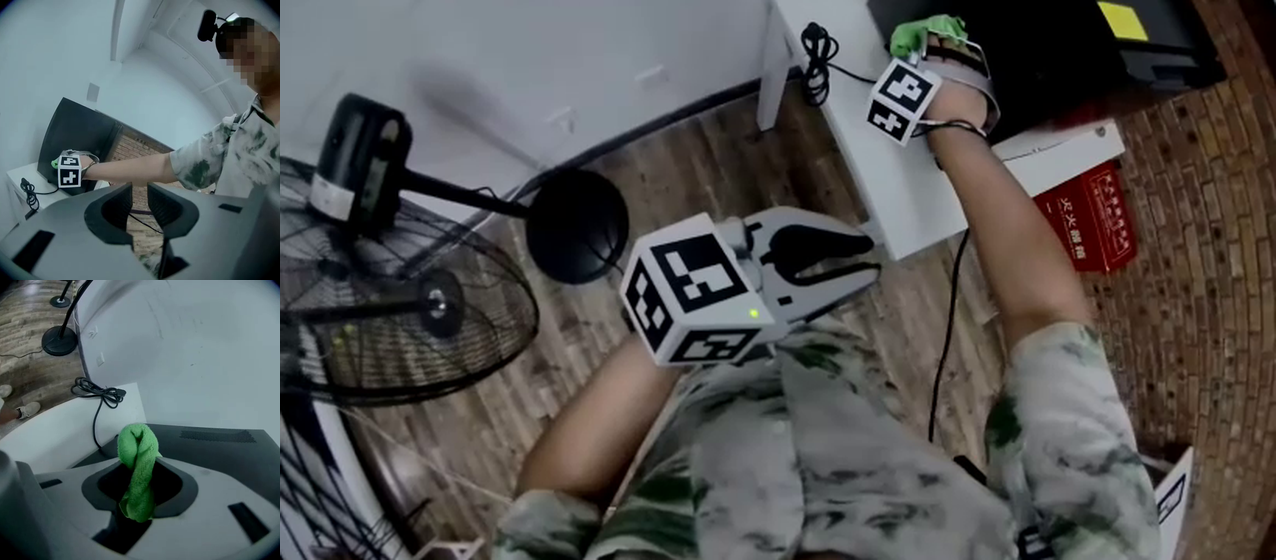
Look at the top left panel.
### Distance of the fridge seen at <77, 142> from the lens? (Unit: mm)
Approx. 339 mm.

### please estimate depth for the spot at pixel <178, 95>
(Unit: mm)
Approx. 1435 mm.

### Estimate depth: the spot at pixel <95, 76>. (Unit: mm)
Approx. 821 mm.

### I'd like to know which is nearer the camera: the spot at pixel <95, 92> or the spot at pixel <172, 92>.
The spot at pixel <95, 92>.

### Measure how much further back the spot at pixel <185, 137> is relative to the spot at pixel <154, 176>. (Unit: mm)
Approx. 1241 mm.

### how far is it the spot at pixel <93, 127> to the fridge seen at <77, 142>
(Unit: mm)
Approx. 107 mm.

